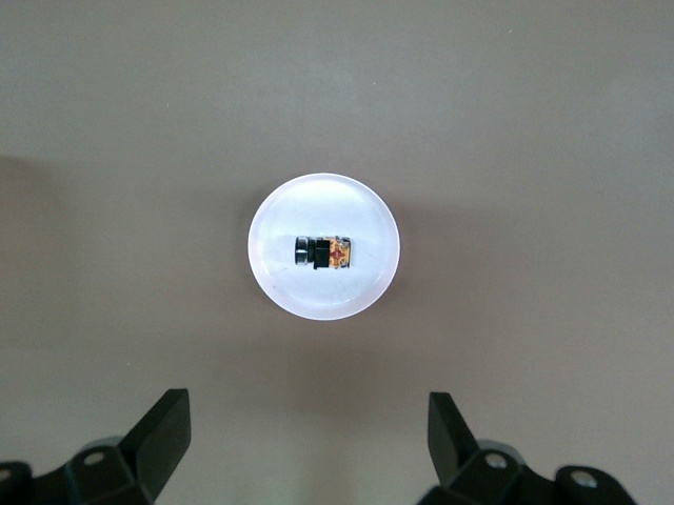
Of the spot at x=76, y=483 and the spot at x=536, y=160, the camera is closer to the spot at x=76, y=483.
The direct distance between the spot at x=254, y=102 and the spot at x=76, y=483 works out to 44.0 cm.
The spot at x=482, y=165 appears at a camera distance of 48.5 cm.
The distance from the camera to the spot at x=254, y=102 is 47.0 cm.
From the lens, the spot at x=68, y=39 is about 45.4 cm away.
The real-world distance between the spot at x=68, y=39 and the spot at x=31, y=257 is approximately 27.0 cm.
